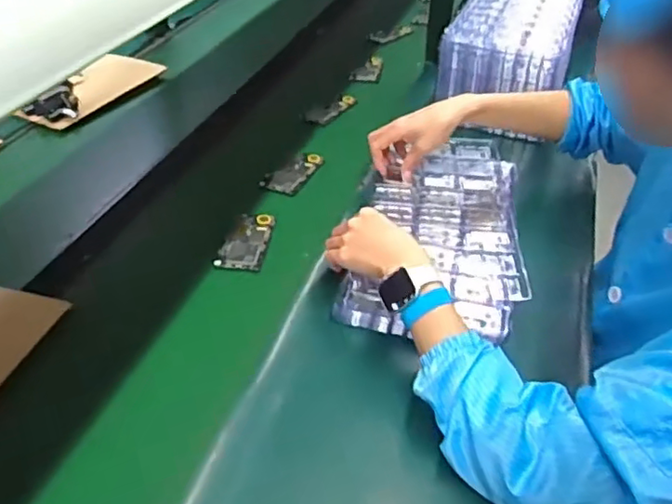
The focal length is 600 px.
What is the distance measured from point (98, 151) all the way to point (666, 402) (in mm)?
990

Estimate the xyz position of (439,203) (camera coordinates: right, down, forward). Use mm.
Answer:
(149, -70, 879)

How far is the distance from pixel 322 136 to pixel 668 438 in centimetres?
73.8

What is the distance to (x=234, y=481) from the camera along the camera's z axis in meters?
0.561

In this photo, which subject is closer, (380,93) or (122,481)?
(122,481)

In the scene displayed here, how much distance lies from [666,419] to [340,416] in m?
0.311

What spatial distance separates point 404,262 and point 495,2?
76.2 cm

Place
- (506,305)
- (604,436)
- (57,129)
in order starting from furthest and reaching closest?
(57,129), (506,305), (604,436)

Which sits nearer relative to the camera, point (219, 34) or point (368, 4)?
point (219, 34)

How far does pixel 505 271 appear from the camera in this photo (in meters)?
0.763

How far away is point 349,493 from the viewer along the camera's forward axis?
0.582m

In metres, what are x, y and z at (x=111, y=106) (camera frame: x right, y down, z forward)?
(-0.445, -0.287, 1.181)

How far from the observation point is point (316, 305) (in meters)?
0.742

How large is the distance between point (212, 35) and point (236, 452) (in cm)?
125.3

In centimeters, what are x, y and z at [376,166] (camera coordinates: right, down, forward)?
(6.2, -12.9, 92.1)

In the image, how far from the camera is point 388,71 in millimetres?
1309

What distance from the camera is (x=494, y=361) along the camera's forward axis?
58.6 cm

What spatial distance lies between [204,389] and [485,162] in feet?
1.854

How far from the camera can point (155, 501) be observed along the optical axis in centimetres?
60.4

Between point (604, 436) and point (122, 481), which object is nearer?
point (604, 436)

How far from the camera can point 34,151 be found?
1048 mm

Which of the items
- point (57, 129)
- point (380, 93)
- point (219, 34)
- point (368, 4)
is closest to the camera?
point (57, 129)

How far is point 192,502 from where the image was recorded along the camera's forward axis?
21.08 inches
